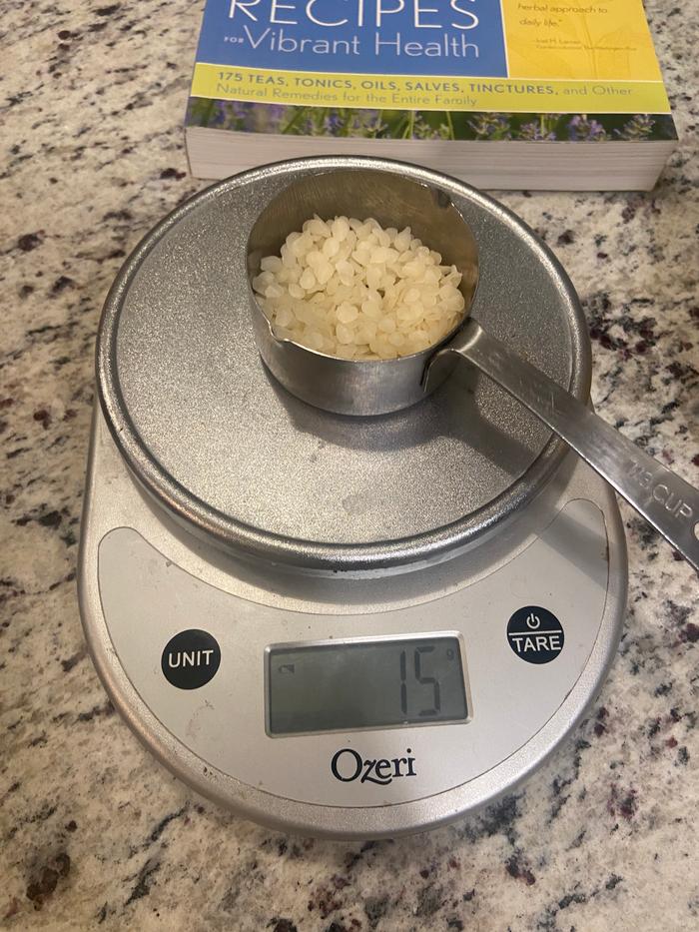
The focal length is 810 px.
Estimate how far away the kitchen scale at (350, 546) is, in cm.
23.1
